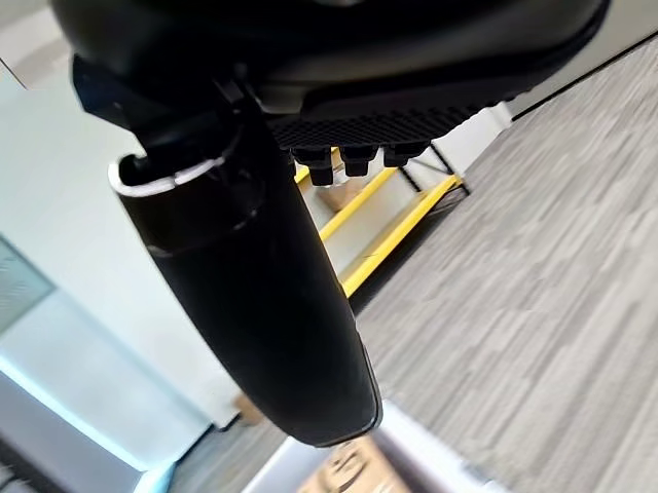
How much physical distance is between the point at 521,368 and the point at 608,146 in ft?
4.066

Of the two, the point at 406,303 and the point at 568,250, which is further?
the point at 406,303

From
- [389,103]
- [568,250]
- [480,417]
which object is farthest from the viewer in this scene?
[568,250]

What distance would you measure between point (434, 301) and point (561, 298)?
0.546 m

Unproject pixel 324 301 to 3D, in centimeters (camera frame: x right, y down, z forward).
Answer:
(-0.1, 1.0, 7.1)

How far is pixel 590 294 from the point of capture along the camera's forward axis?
0.839m

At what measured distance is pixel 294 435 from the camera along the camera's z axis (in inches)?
3.42

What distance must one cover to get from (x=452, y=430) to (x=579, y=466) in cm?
29.9

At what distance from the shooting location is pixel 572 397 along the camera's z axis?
2.185ft

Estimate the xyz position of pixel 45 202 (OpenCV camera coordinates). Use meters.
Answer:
(-1.634, -0.305, 1.763)

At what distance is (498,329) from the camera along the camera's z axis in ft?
3.239

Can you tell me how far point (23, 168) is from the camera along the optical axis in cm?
172.5

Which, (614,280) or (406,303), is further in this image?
(406,303)

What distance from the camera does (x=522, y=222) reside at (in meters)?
1.397

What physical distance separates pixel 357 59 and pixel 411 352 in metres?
1.290

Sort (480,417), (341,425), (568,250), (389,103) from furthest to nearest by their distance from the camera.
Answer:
(568,250) → (480,417) → (341,425) → (389,103)

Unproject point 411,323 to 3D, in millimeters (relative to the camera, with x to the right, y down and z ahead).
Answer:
(374, 305, 1401)

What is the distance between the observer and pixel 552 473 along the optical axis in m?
0.581

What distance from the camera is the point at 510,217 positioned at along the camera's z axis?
151.1cm

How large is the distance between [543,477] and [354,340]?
765 millimetres

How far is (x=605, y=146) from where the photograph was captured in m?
1.406

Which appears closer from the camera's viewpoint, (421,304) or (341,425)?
(341,425)

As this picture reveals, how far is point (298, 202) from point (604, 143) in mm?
1960
